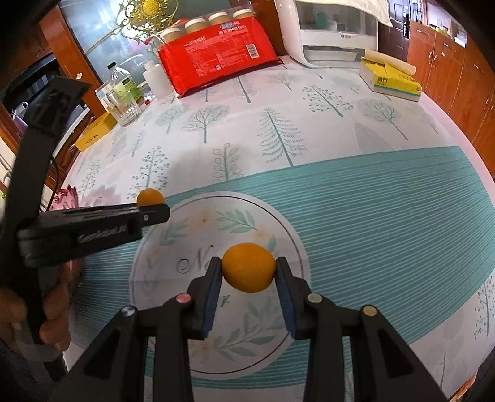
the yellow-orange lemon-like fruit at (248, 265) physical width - 3.3 cm
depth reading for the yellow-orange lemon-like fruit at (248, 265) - 10.8 cm
